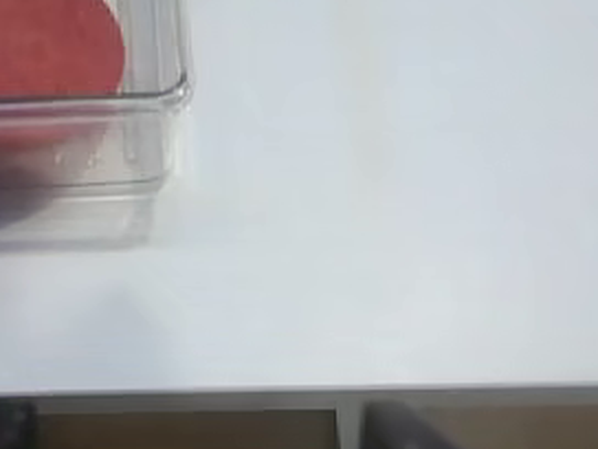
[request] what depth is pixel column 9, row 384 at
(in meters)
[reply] 0.280m
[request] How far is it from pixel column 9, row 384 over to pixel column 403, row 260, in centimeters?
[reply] 11.5cm
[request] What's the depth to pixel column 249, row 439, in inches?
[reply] 45.9in
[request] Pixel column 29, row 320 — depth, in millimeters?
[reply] 289mm
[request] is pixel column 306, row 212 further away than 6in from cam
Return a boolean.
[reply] True
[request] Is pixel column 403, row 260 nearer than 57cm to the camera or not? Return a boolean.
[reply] True
